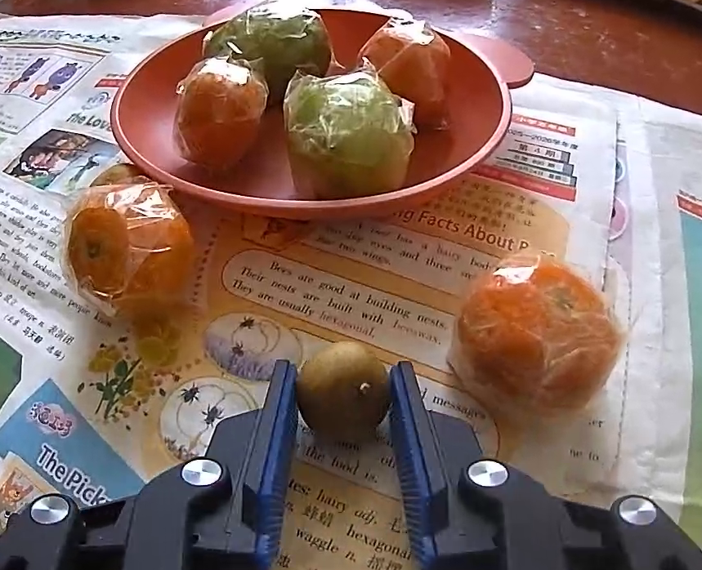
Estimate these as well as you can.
In terms of distance from the camera, by what margin does the point at 4,301 exceed the point at 40,390 (cm)? No need to be exact. Number only.
Answer:
2
In terms of distance from the camera, by what margin does the point at 496,52 exceed the point at 672,348 (cm)? No need to be exact. Number only.
Answer:
6
In terms of distance from the camera, by what margin does the point at 248,357 exceed the point at 524,466 (cm)? No need to be exact. Number only.
Answer:
2
